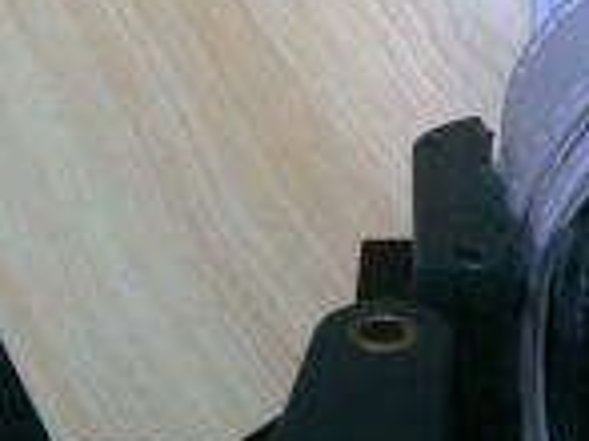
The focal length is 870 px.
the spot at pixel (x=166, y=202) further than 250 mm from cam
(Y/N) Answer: N
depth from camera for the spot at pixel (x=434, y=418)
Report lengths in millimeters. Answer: 63 mm
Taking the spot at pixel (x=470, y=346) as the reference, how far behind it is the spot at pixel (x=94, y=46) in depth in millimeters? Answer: 135 mm
